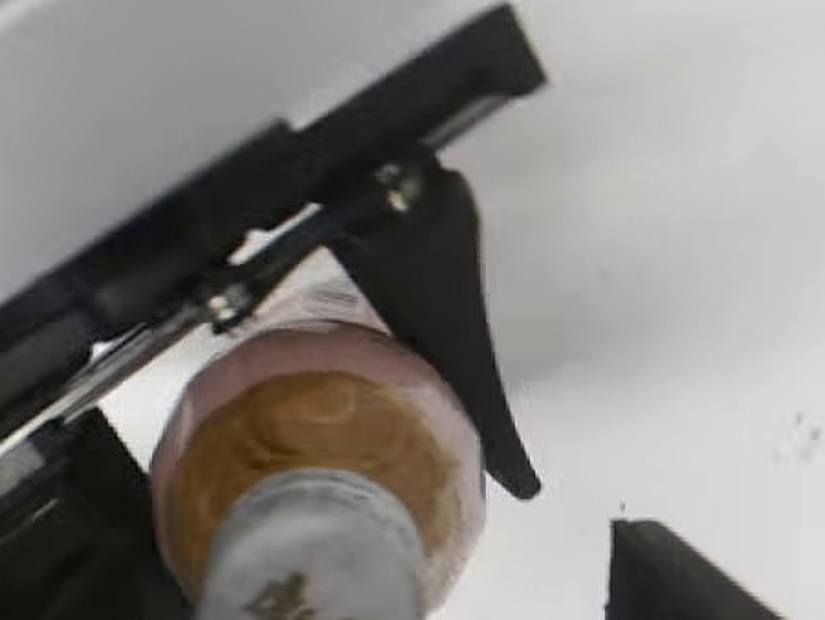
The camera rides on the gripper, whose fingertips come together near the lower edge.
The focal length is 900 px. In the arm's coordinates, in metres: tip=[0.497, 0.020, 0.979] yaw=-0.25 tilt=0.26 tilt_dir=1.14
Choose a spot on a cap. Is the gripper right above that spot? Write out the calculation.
Cap: pixel (310, 609)
Spot straight below the gripper: (382, 595)
Gap right in the picture ≈ -0.010 m
Gap up in the picture ≈ 0.003 m
Picture right, in the arm's axes = (cos(yaw), sin(yaw)) = (cos(-0.25), sin(-0.25)) = (0.969, -0.247)
Picture up, in the arm's axes = (-sin(yaw), cos(yaw)) = (0.247, 0.969)
Move = gap right × picture right + gap up × picture up = -0.010 × (0.969, -0.247) + 0.003 × (0.247, 0.969) = (-0.009, 0.005) m
New position = tip + move = (0.497, 0.020) + (-0.009, 0.005) = (0.488, 0.025) m
Length of the move = √((-0.009)² + 0.005²) = 0.010 m
Lined up (within 0.02 m)? 0.010 < 0.02, so yes
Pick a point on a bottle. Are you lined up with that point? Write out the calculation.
Bottle: pixel (319, 476)
Spot straight below the gripper: (382, 595)
Gap right in the picture ≈ -0.009 m
Gap up in the picture ≈ 0.015 m
Picture right, in the arm's axes = (cos(yaw), sin(yaw)) = (cos(-0.25), sin(-0.25)) = (0.969, -0.247)
Picture up, in the arm's axes = (-sin(yaw), cos(yaw)) = (0.247, 0.969)
Move = gap right × picture right + gap up × picture up = -0.009 × (0.969, -0.247) + 0.015 × (0.247, 0.969) = (-0.005, 0.017) m
New position = tip + move = (0.497, 0.020) + (-0.005, 0.017) = (0.492, 0.037) m
Length of the move = √((-0.005)² + 0.017²) = 0.018 m
Lined up (within 0.02 m)? 0.018 < 0.02, so yes
